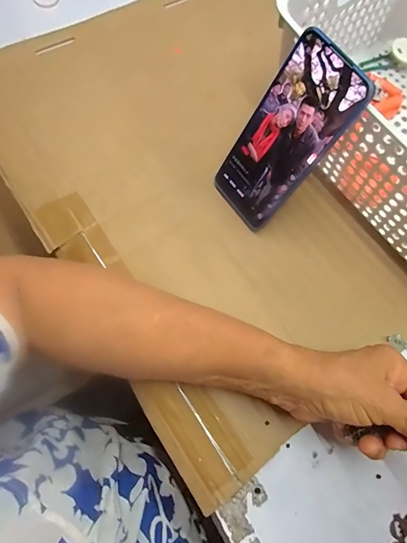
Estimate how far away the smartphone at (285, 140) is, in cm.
31.2
